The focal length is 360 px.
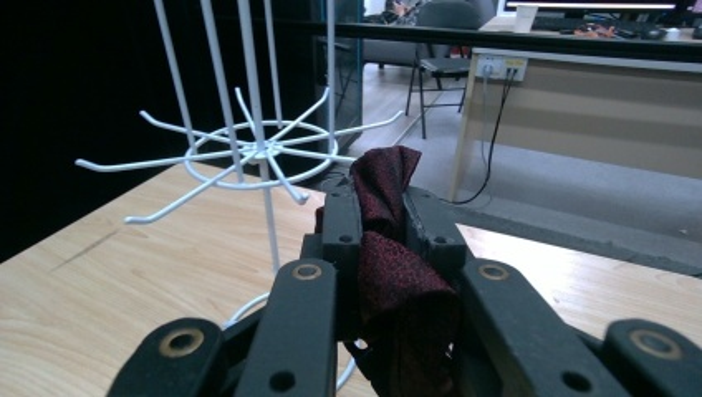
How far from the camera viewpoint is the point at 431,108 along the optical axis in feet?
9.027

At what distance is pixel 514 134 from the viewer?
144.6 cm

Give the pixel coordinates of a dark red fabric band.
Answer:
[389,248]

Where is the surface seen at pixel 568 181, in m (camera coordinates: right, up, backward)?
(1.119, 0.087, -1.835)

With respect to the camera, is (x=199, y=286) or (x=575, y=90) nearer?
(x=199, y=286)

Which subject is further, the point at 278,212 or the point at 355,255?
the point at 278,212

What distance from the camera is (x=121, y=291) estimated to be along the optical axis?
403mm

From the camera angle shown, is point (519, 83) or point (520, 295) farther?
point (519, 83)

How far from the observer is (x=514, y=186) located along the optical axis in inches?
71.27

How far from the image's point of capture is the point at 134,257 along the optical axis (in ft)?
1.478

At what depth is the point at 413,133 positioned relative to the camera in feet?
7.826

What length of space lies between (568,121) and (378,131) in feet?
4.145

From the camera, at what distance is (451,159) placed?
6.769ft

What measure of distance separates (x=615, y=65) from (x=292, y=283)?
59.34 inches

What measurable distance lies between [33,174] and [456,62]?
2.297 m

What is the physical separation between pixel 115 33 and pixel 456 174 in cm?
135.2

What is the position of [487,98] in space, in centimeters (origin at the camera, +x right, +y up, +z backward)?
(54.1, 39.4, -141.5)

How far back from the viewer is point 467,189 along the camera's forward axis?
178.4cm
